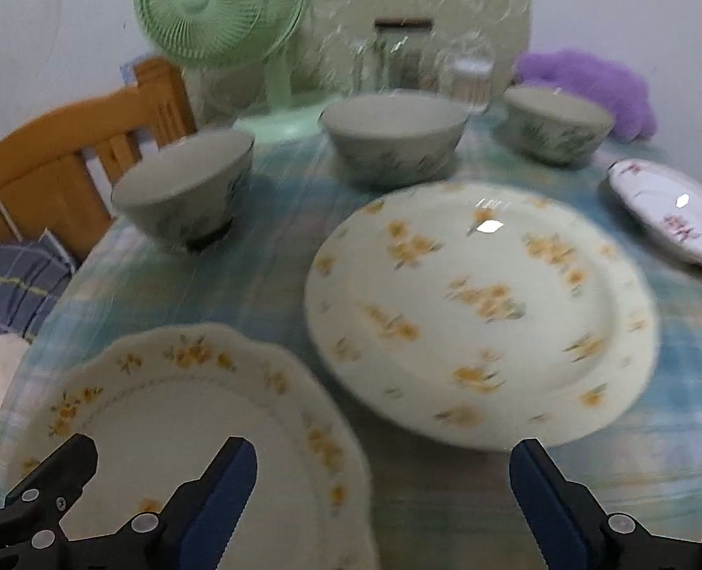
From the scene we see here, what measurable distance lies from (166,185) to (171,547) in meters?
0.320

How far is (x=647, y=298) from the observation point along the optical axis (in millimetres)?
184

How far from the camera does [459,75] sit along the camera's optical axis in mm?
460

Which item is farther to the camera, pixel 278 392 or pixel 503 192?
pixel 503 192

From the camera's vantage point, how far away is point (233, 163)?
10.27 inches

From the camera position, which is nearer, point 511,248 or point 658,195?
point 511,248

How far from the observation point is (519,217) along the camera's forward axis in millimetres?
257

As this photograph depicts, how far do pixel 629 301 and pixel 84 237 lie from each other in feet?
3.431

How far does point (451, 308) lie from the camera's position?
9.01 inches

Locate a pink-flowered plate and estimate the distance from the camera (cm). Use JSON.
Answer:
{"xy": [679, 215], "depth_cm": 29.2}

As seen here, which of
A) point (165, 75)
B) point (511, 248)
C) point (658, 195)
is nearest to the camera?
point (511, 248)

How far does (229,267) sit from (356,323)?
0.458 feet

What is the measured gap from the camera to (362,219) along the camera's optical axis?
259mm

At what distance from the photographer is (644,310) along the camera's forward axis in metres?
0.178

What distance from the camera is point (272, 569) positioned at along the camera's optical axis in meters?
0.132

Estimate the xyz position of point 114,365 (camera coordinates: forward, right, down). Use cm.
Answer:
(19.5, -14.0, 4.2)

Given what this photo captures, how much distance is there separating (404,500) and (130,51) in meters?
0.765

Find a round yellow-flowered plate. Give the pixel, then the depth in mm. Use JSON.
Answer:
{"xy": [480, 313], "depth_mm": 224}

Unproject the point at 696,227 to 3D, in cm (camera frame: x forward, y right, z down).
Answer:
(27.8, 34.7, -7.6)
